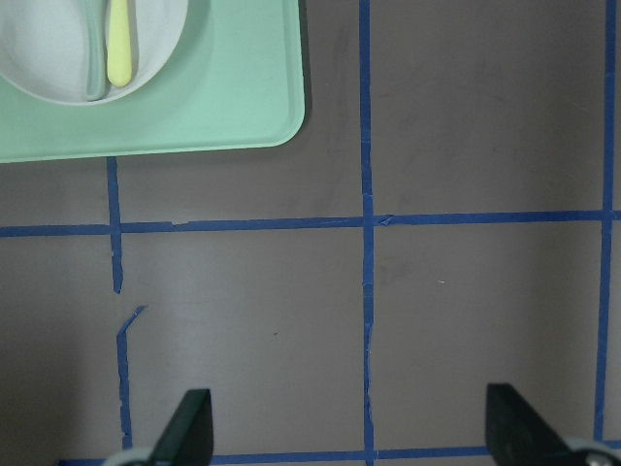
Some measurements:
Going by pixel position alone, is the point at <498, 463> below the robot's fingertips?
Yes.
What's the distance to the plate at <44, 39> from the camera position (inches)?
16.4 in from the camera.
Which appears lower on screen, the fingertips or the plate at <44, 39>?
The fingertips are lower in the photo.
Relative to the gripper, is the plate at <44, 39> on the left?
Yes
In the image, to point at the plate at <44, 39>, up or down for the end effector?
Up in the wrist-cam view.
